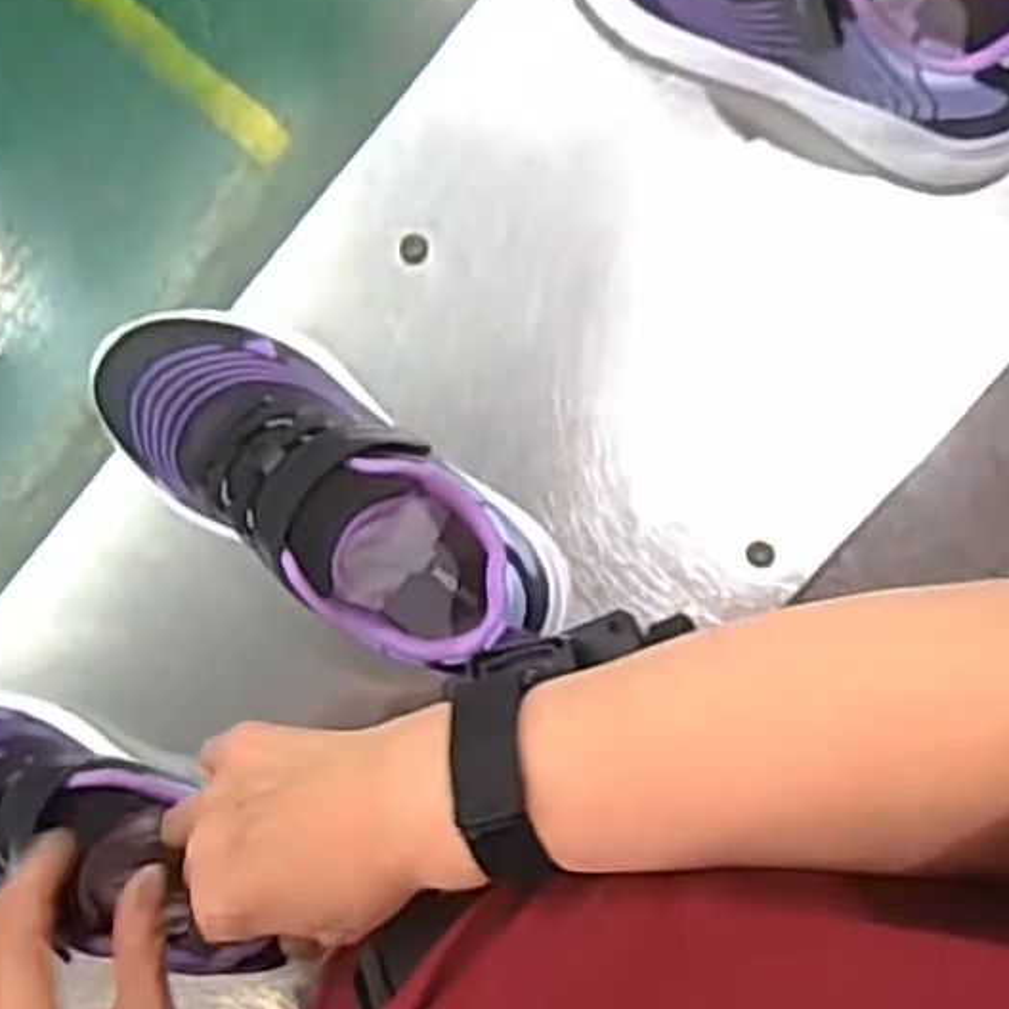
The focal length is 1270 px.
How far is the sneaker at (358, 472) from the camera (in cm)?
50.3
